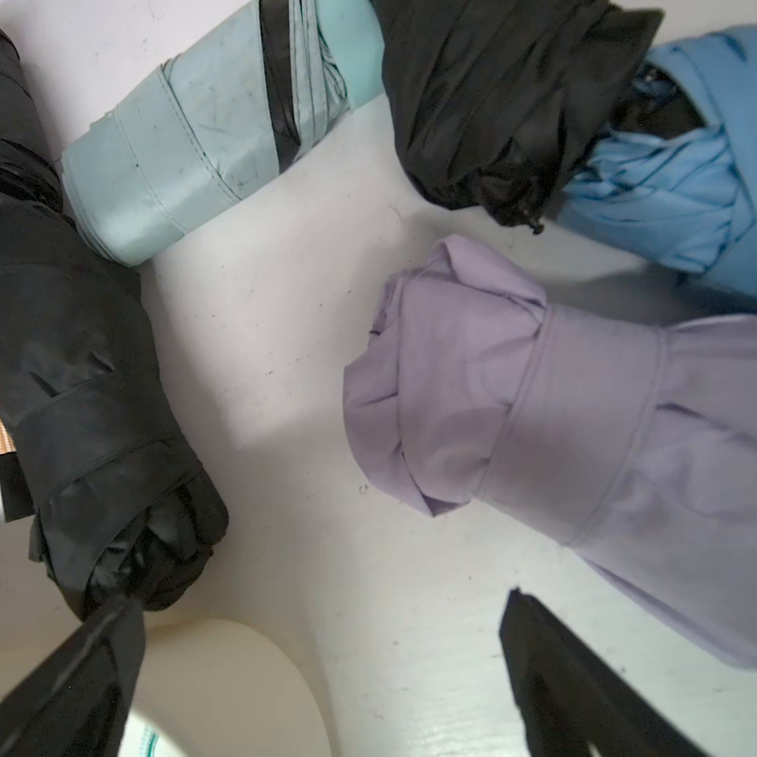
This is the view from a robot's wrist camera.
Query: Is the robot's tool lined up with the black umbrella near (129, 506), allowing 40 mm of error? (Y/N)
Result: N.
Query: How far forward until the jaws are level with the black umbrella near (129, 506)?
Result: Approximately 2.0 in.
